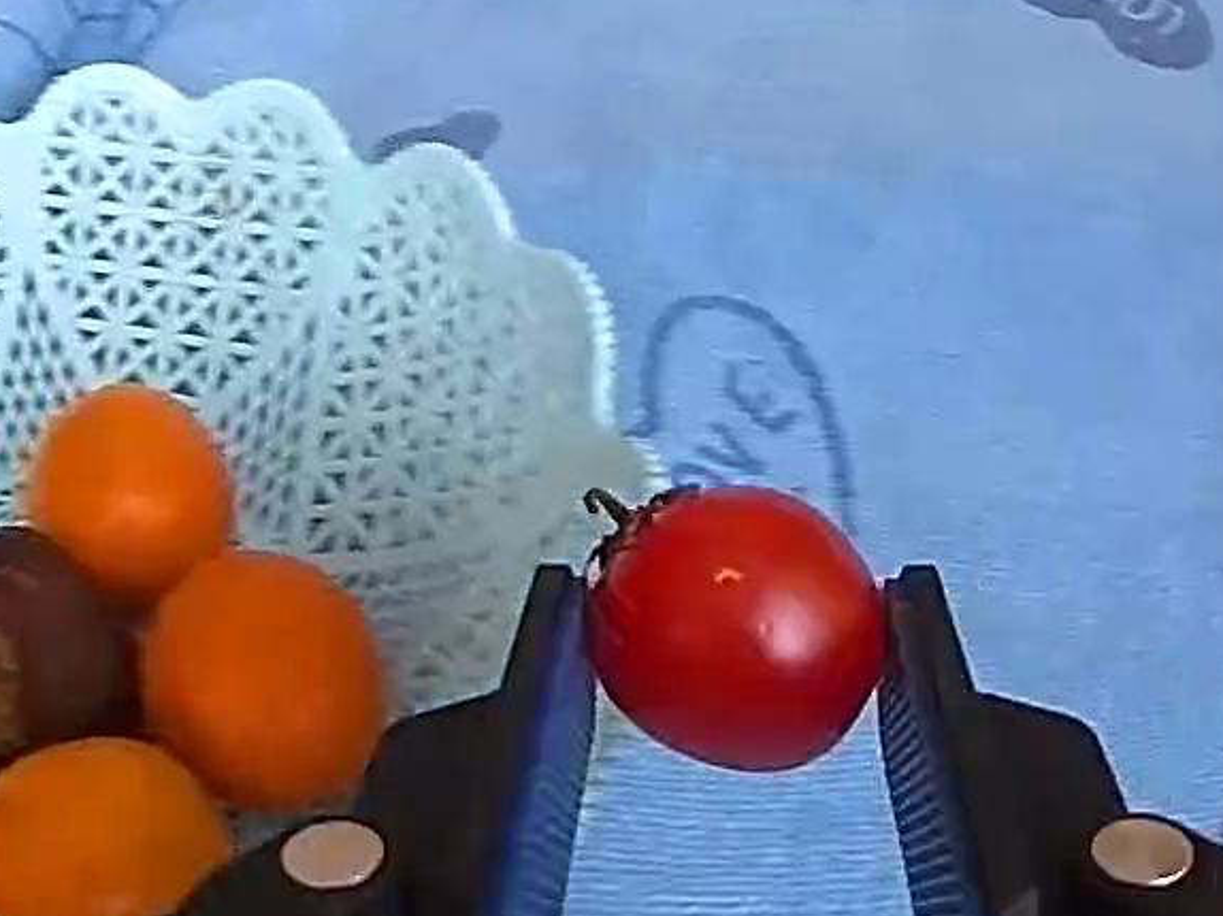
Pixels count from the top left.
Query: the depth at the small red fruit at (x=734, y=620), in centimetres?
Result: Around 10.9 centimetres.
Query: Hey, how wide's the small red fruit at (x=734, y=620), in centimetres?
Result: Looks like 2.6 centimetres.
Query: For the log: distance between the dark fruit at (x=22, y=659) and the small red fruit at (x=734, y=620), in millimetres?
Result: My estimate is 124 millimetres.
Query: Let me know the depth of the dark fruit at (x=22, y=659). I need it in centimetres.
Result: The camera is 16.9 centimetres from the dark fruit at (x=22, y=659).
